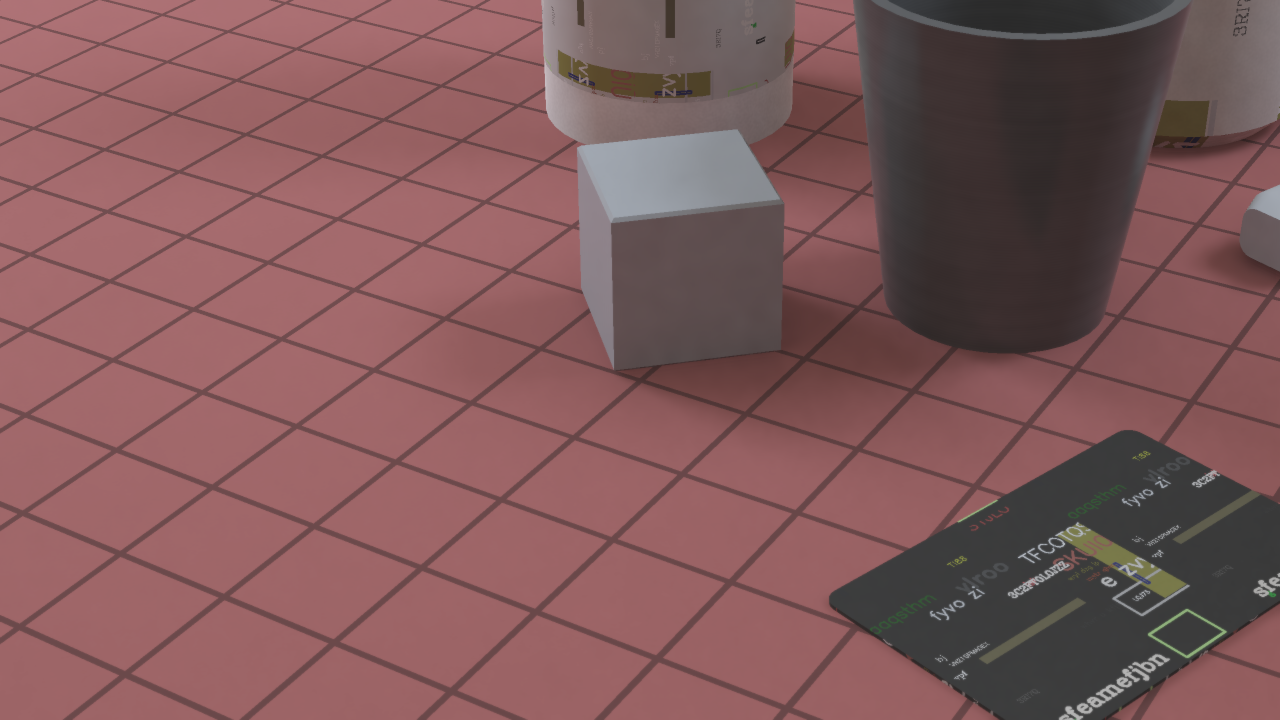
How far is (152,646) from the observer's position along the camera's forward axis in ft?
1.22

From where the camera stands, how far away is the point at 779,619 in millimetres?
377

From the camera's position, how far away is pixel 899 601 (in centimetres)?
38.0

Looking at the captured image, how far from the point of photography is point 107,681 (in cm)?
36.5

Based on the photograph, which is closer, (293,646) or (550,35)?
(293,646)

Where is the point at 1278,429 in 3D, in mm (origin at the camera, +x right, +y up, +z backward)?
(128, -14, -428)

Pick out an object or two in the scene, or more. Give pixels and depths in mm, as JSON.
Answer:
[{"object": "cube", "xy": [680, 249], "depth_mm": 437}]

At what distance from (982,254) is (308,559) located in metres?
0.15

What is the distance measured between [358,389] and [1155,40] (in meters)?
0.18

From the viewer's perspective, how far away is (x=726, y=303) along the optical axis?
446 mm

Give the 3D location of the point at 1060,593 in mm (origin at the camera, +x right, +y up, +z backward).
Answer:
(75, -42, -381)

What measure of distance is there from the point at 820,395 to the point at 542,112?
156 mm

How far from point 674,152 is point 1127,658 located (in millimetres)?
153

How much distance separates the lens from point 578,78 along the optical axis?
1.763 ft

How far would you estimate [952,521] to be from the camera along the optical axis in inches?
15.82

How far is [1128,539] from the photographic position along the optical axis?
0.40 metres

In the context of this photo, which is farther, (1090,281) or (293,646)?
(1090,281)

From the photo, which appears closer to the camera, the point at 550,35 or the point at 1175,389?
the point at 1175,389
